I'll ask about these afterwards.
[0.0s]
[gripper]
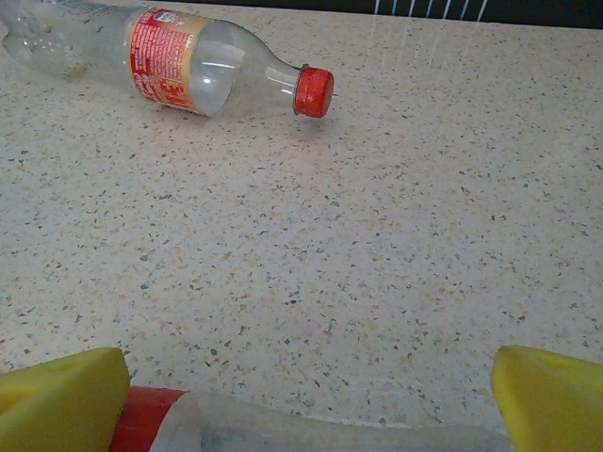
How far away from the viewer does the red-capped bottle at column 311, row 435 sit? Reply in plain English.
5 in, roughly.

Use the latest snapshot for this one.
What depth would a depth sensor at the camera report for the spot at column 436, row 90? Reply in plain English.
12 in or so.

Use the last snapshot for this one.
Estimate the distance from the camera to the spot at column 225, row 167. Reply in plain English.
Approximately 9 in.

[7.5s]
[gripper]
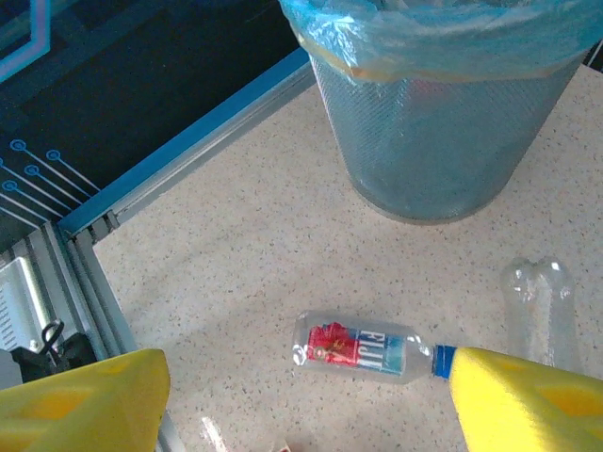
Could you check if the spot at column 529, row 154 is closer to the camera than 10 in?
no

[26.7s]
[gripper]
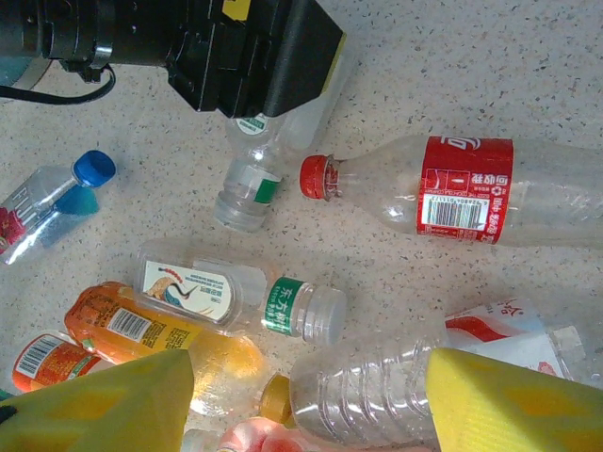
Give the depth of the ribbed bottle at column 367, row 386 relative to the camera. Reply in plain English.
Its depth is about 9 in.

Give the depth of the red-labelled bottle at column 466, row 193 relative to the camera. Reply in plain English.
About 8 in.

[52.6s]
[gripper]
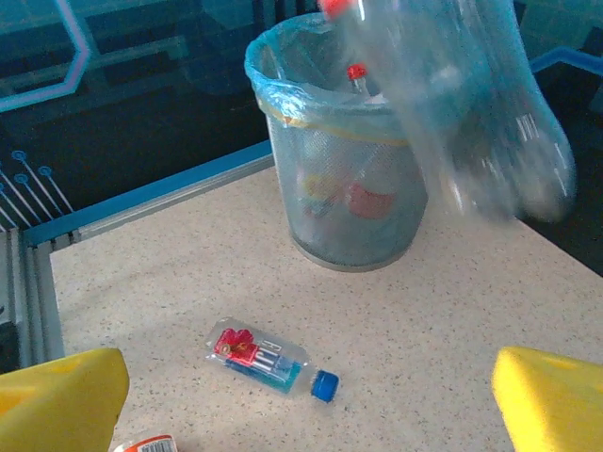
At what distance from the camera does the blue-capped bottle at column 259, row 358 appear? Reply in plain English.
Somewhere near 16 in.

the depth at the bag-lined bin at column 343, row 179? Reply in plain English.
Estimated at 15 in.

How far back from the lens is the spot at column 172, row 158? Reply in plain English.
Estimated at 29 in.

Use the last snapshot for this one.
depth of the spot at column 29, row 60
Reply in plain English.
The spot at column 29, row 60 sits about 21 in away.

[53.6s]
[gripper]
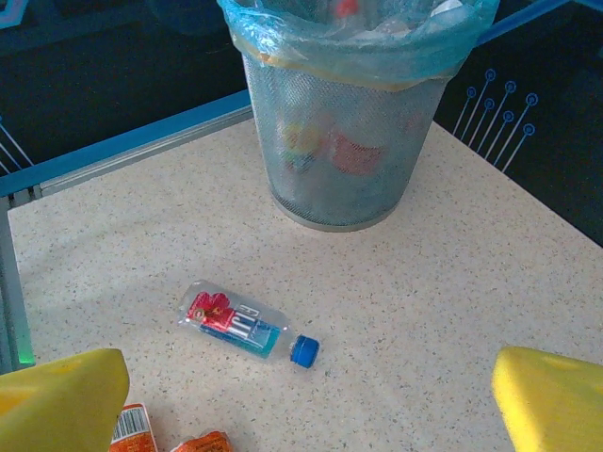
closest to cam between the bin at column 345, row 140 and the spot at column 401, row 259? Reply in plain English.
The closer one is the bin at column 345, row 140.

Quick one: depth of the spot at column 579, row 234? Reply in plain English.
I'd estimate 21 in.

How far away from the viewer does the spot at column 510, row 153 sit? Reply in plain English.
Depth: 23 in.

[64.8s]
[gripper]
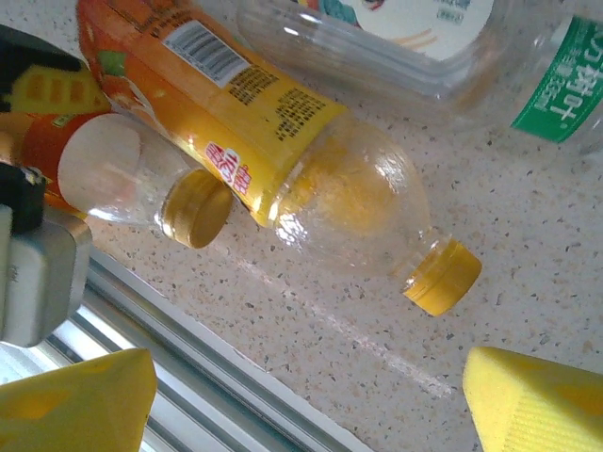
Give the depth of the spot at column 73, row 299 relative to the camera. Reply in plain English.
I'd say 5 in.

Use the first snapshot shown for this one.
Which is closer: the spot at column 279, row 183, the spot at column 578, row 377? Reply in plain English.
The spot at column 578, row 377.

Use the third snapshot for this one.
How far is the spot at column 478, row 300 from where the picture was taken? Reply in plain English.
Its depth is about 10 in.

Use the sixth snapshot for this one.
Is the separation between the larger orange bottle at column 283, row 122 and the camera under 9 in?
yes

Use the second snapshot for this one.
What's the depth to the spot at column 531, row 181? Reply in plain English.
Depth: 18 in.

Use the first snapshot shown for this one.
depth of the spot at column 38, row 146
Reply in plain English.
About 10 in.

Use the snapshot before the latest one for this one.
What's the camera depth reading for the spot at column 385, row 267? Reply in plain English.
Estimated at 19 in.

